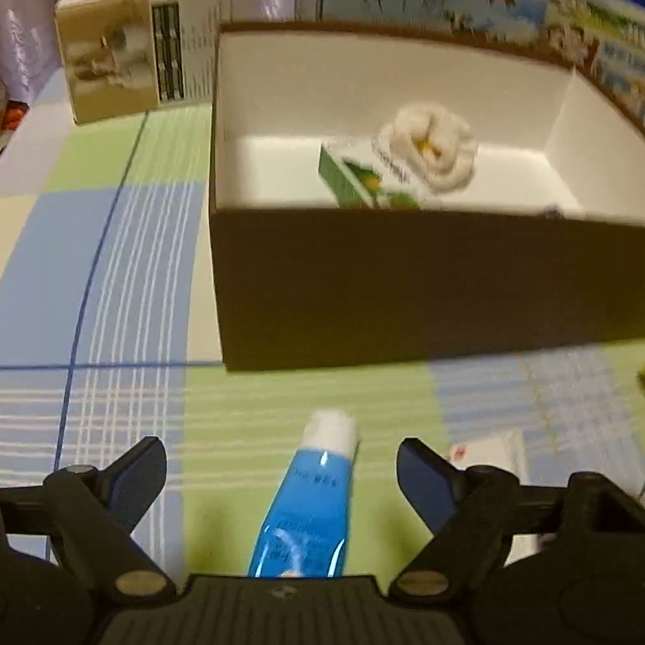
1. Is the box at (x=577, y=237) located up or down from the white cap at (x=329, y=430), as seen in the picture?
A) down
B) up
B
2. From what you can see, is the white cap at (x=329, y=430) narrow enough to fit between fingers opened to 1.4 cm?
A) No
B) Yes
A
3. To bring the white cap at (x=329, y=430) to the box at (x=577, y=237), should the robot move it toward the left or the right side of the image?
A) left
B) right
B
